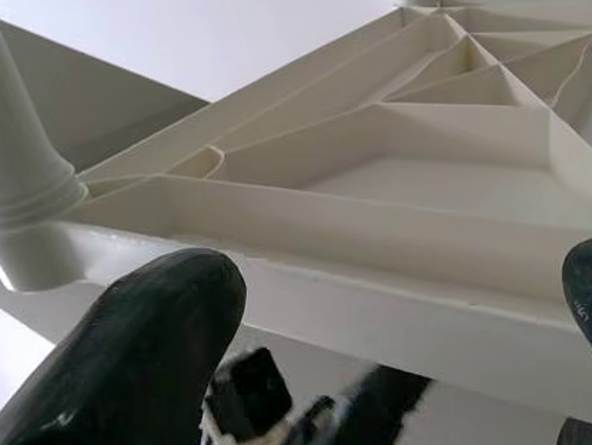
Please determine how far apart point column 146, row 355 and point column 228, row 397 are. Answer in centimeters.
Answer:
~25 cm
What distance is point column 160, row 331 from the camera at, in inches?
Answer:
~3 in
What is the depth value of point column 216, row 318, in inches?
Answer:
~3 in
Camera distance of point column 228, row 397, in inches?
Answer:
~12 in
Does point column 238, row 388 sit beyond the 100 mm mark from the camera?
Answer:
Yep
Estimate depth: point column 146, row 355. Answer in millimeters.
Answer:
~72 mm
